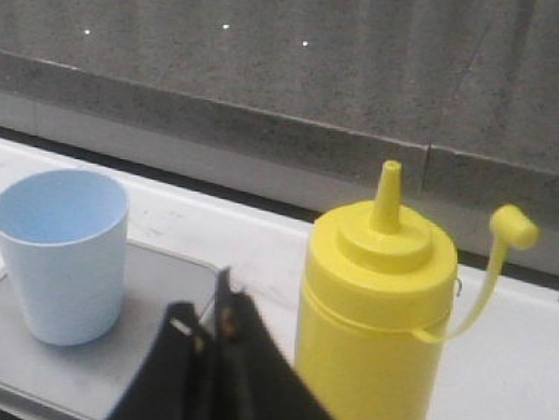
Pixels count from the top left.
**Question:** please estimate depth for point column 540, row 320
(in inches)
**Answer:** 21.0

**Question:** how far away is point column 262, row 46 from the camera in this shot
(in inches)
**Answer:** 26.8

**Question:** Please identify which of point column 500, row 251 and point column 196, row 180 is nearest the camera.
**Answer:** point column 500, row 251

